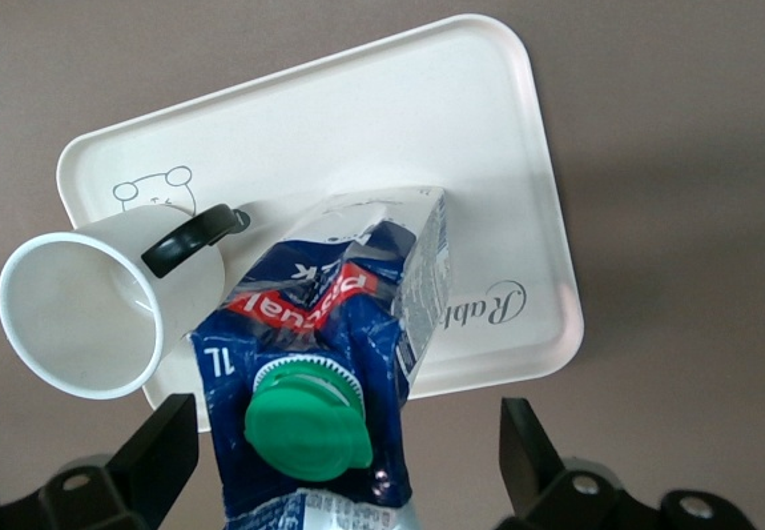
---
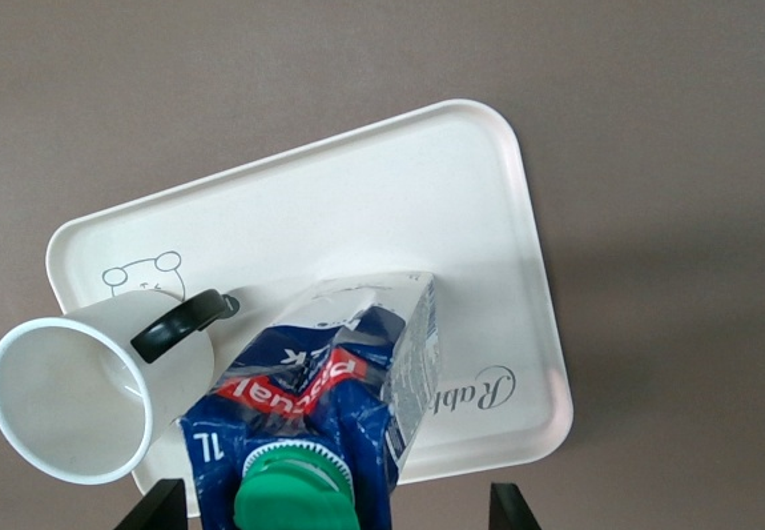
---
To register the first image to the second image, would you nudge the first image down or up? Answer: Down
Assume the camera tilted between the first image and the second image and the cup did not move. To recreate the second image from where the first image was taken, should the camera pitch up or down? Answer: Up
